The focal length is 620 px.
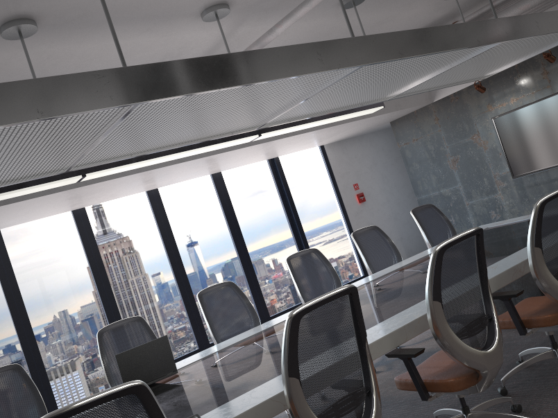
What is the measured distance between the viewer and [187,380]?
3869 millimetres

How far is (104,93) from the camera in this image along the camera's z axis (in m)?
2.95

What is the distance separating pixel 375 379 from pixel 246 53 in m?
1.89

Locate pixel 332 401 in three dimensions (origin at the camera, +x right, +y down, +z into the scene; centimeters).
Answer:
(24, 85, 271)

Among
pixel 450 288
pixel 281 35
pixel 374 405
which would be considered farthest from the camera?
pixel 281 35

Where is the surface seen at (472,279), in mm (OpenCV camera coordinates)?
(1042, 378, 3361)

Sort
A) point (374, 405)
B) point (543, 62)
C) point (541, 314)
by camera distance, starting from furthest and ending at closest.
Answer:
1. point (543, 62)
2. point (541, 314)
3. point (374, 405)

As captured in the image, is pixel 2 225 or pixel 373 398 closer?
pixel 373 398

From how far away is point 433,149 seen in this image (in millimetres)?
10252

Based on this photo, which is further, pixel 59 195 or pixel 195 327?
pixel 195 327

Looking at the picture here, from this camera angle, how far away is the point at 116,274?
27.9 feet

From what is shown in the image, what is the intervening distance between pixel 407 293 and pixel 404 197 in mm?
7740

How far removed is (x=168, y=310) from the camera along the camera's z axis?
8830 mm

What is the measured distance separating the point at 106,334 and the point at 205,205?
4812 mm

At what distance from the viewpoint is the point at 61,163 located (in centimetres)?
390

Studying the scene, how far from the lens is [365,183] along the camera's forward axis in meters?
11.4

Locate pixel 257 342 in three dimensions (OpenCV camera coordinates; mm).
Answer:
(-156, 951, 4364)

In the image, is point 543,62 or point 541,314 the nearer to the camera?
point 541,314

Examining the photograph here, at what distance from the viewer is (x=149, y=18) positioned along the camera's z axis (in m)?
4.80

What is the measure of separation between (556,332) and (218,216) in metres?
5.74

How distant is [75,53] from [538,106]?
6320 mm

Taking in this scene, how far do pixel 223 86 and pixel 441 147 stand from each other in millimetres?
7391

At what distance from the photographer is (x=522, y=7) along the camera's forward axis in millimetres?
6660
